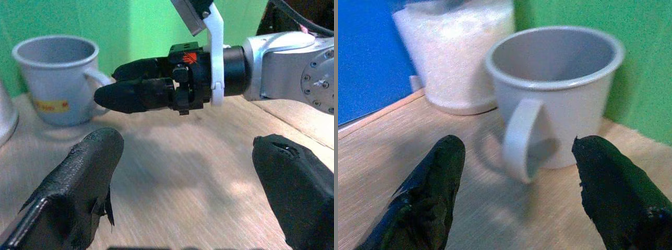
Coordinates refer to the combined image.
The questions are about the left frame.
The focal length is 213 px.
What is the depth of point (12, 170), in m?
0.206
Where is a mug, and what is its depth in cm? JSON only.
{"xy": [55, 78], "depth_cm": 20.1}
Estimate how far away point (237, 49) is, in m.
0.186
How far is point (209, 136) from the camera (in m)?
0.272
